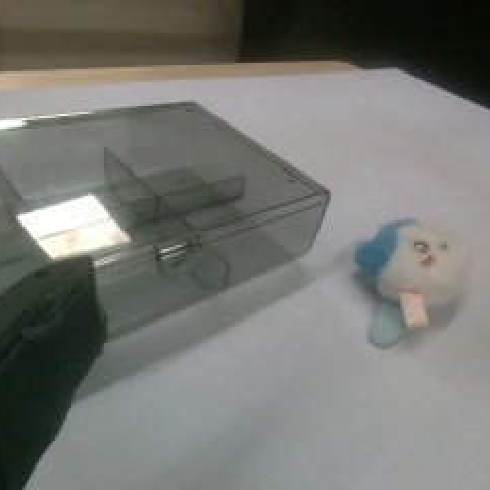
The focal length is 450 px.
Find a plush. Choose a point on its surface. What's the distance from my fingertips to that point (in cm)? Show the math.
Where the fingertips would meet: at (297, 274), depth ≈ 11.4 cm
Plush: at (413, 260), depth ≈ 22.3 cm
Forward = object depth - fingertip depth = 22.3 - 11.4 = 10.9 cm
Right of the fingertips ≈ 6.8 cm
Down from the fingertips ≈ 0.0 cm
Straight-line distance = sqrt(forward^2 + right^2 + down^2) = sqrt(10.9^2 + 6.8^2 + 0.0^2) = 12.8 cm
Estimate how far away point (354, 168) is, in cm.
37.0
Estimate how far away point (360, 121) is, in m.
0.464
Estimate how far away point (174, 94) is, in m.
0.422
